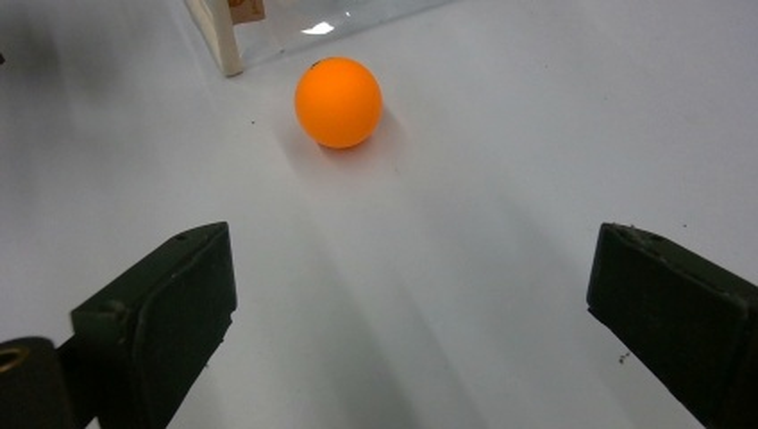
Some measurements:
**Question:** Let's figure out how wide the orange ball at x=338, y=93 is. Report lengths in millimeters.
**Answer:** 38 mm

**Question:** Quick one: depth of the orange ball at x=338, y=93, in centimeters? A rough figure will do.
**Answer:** 16 cm

